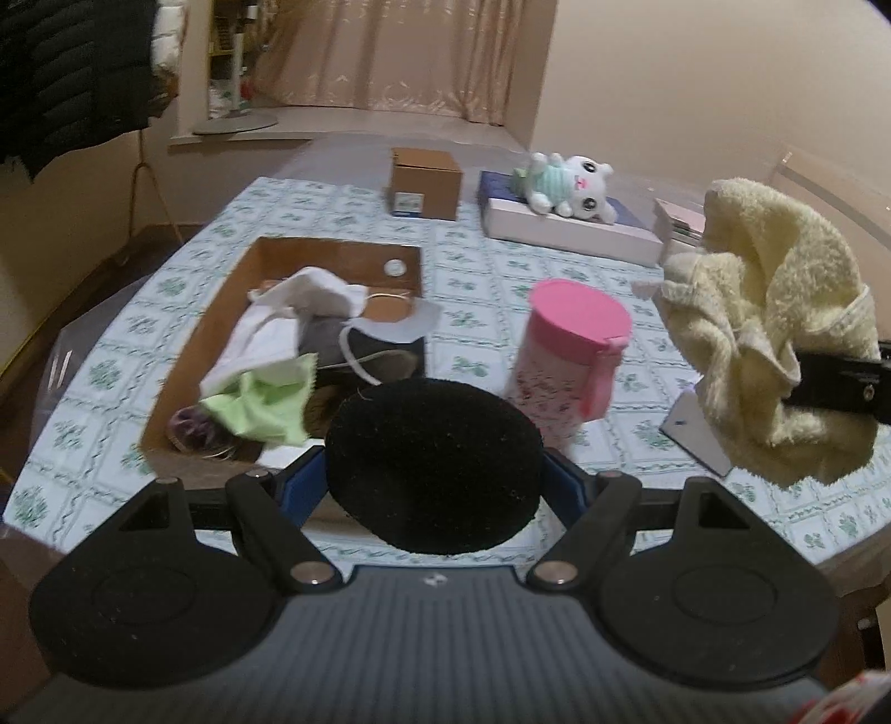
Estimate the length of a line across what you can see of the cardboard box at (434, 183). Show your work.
Actual size ~ 12.7 cm
Opposite edges: (390, 180), (460, 186)
Apparent size = sqrt((460 - 390)**2 + (186 - 180)**2) = 70 px
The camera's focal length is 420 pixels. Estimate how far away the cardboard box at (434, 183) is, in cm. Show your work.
Depth = focal length * actual size / apparent size = 420 * 12.7 / 70 = 76.2 cm
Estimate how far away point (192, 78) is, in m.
1.261
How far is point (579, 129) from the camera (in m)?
1.368
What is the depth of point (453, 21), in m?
1.650
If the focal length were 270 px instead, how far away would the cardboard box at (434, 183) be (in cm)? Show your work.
Depth = focal length * actual size / apparent size = 270 * 12.7 / 70 = 49.0 cm
